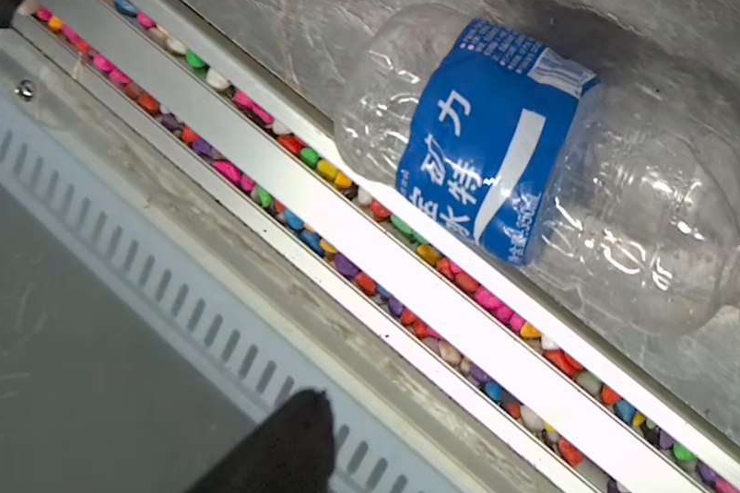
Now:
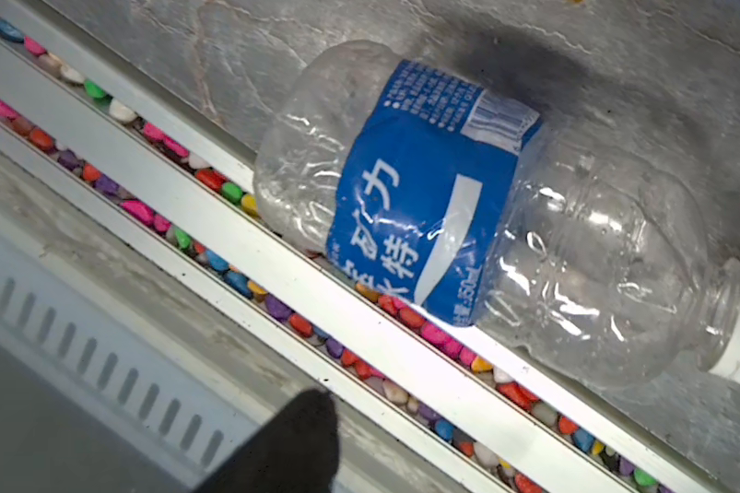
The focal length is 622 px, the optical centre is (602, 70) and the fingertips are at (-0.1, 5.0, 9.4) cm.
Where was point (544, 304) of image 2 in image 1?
[596, 237]
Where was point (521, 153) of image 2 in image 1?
[581, 98]
